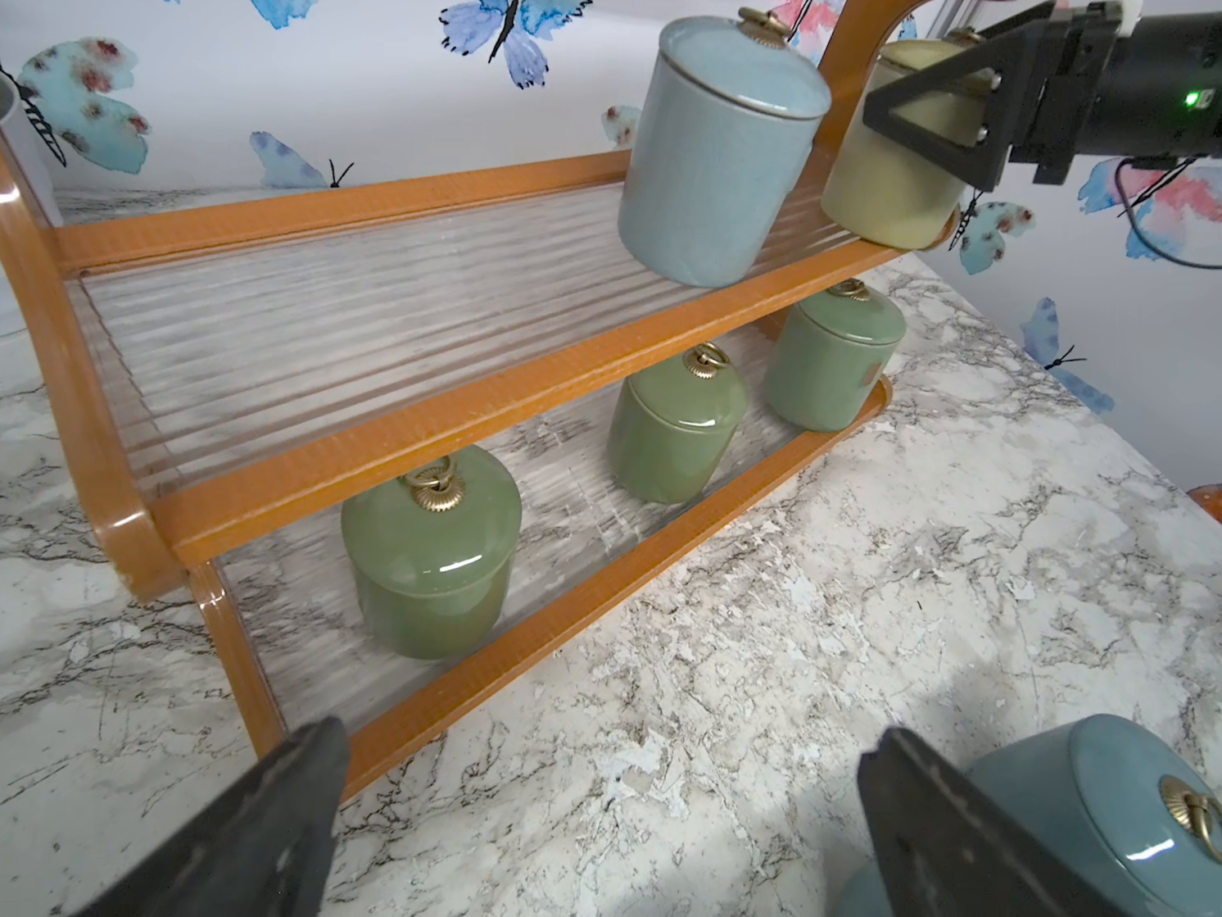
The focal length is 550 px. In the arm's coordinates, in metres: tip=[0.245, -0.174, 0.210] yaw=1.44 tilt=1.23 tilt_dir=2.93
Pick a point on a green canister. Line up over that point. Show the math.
Green canister: at (430, 533)
Spot straight below the gripper: (497, 889)
Offset right in the image ≈ -0.048 m
Offset up in the image ≈ 0.095 m
Image right, in the arm's axes = (cos(yaw), sin(yaw)) = (cos(1.44), sin(1.44)) = (0.130, 0.991)
Image up, in the arm's axes = (-sin(yaw), cos(yaw)) = (-0.991, 0.130)
Move = offset right × image right + offset up × image up = -0.048 × (0.130, 0.991) + 0.095 × (-0.991, 0.130) = (-0.100, -0.035) m
New position = tip + move = (0.245, -0.174) + (-0.100, -0.035) = (0.145, -0.209) m
Length of the move = √((-0.100)² + (-0.035)²) = 0.106 m
Lined up before moving (within 0.02 m)? 0.106 ≥ 0.02, so no
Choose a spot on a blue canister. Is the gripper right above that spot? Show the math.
Blue canister: at (735, 95)
Spot straight below the gripper: (497, 889)
Offset right in the image ≈ 0.044 m
Offset up in the image ≈ 0.209 m
Image right, in the arm's axes = (cos(yaw), sin(yaw)) = (cos(1.44), sin(1.44)) = (0.130, 0.991)
Image up, in the arm's axes = (-sin(yaw), cos(yaw)) = (-0.991, 0.130)
Move = offset right × image right + offset up × image up = 0.044 × (0.130, 0.991) + 0.209 × (-0.991, 0.130) = (-0.201, 0.071) m
New position = tip + move = (0.245, -0.174) + (-0.201, 0.071) = (0.044, -0.103) m
Length of the move = √((-0.201)² + 0.071²) = 0.213 m
Lined up (within 0.02 m)? 0.213 ≥ 0.02, so no
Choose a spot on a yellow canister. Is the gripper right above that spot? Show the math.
Yellow canister: at (889, 197)
Spot straight below the gripper: (497, 889)
Offset right in the image ≈ 0.177 m
Offset up in the image ≈ 0.293 m
Image right, in the arm's axes = (cos(yaw), sin(yaw)) = (cos(1.44), sin(1.44)) = (0.130, 0.991)
Image up, in the arm's axes = (-sin(yaw), cos(yaw)) = (-0.991, 0.130)
Move = offset right × image right + offset up × image up = 0.177 × (0.130, 0.991) + 0.293 × (-0.991, 0.130) = (-0.267, 0.213) m
New position = tip + move = (0.245, -0.174) + (-0.267, 0.213) = (-0.022, 0.039) m
Length of the move = √((-0.267)² + 0.213²) = 0.342 m
Lined up (within 0.02 m)? 0.342 ≥ 0.02, so no
